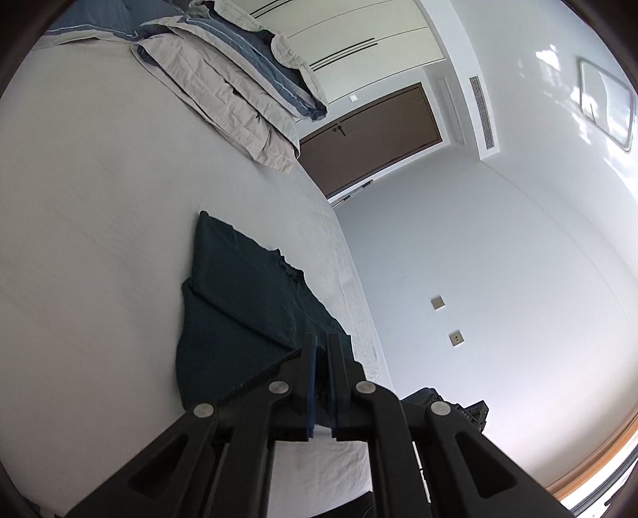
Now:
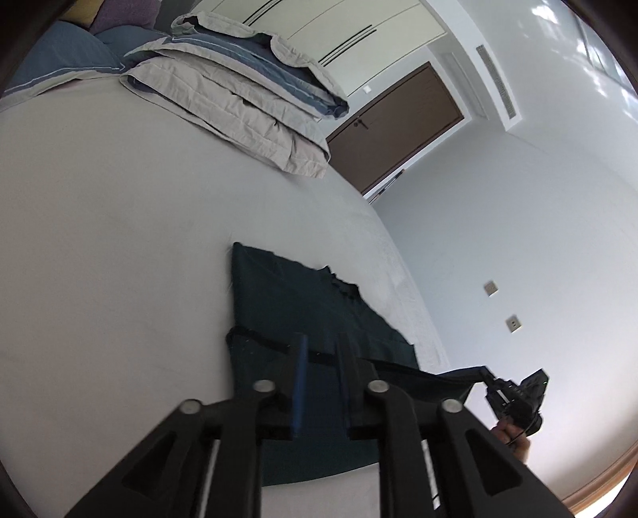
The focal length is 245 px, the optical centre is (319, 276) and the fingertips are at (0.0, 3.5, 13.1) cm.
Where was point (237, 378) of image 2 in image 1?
[185, 324]
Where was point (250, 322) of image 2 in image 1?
[204, 278]
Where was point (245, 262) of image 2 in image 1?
[207, 229]
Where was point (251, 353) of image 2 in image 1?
[199, 305]
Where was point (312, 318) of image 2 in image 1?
[256, 287]
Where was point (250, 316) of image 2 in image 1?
[204, 273]
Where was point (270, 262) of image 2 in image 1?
[229, 233]
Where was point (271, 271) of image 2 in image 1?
[229, 241]
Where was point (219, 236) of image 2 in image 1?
[189, 204]
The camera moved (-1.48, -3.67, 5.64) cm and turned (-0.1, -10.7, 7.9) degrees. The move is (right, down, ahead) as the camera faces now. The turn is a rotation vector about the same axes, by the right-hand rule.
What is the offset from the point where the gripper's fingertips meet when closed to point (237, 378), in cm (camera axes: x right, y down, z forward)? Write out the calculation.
In image 1: (185, 324)
Lens distortion: too large to triangulate
Depth by eye ≈ 21.9 cm
Right of the camera ≈ -8.1 cm
Down from the camera ≈ 10.2 cm
Offset = (right, down, depth) - fingertips = (-8.1, 10.2, 21.9) - (0.0, 3.5, 13.1) = (-8.1, 6.7, 8.8) cm
If I closed now, would that point be between the fingertips? no
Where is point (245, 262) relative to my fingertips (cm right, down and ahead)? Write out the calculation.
In image 1: (207, 229)
Lens distortion: too large to triangulate
Depth by eye ≈ 32.8 cm
Right of the camera ≈ -10.3 cm
Down from the camera ≈ -1.9 cm
Offset = (right, down, depth) - fingertips = (-10.3, -1.9, 32.8) - (0.0, 3.5, 13.1) = (-10.3, -5.4, 19.7) cm
If I closed now, would that point be between the fingertips? no
